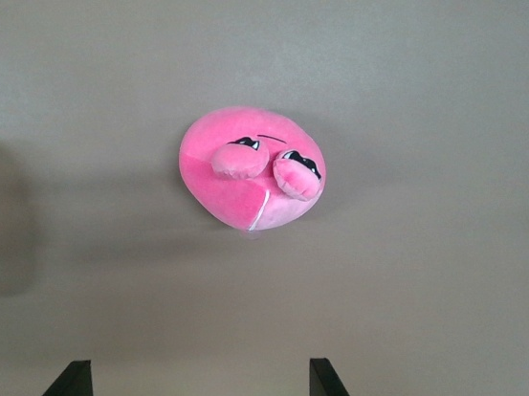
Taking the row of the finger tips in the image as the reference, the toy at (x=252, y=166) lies above it.
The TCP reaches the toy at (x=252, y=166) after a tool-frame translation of 1.5 inches to the right, 3.9 inches up and 7.9 inches forward.
